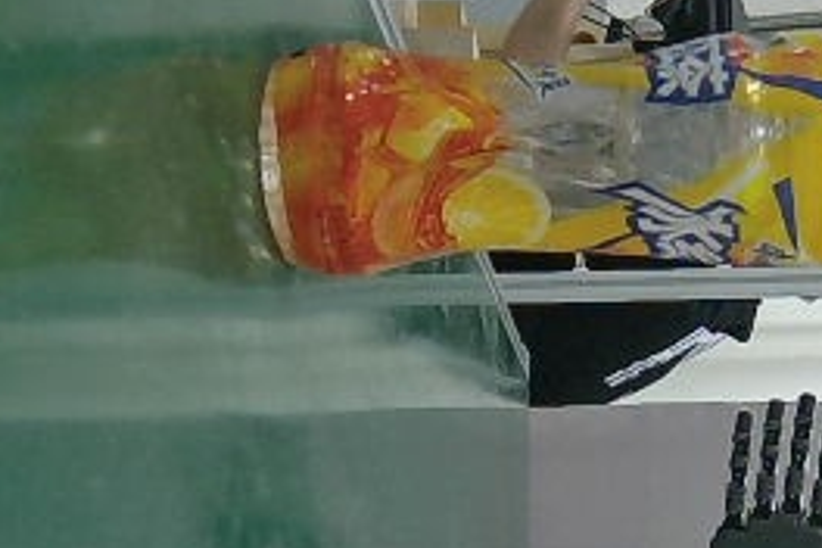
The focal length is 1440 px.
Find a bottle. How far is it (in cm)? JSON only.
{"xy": [736, 147], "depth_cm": 40.4}
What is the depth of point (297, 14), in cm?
45.2
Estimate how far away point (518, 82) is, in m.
0.420
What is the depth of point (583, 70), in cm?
42.3
